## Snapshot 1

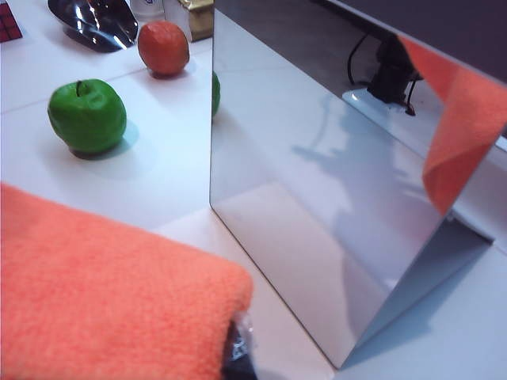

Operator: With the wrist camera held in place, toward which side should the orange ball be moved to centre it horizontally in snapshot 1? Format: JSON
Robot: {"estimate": "right"}
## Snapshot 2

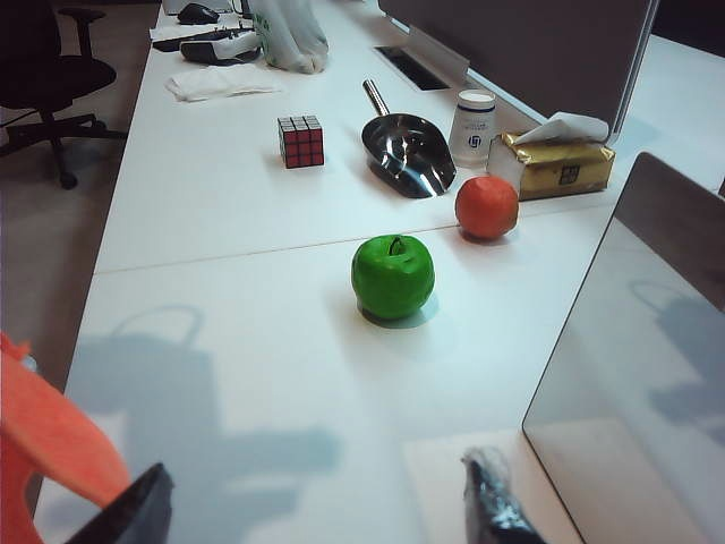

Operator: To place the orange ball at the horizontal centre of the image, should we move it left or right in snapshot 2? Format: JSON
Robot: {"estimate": "left"}
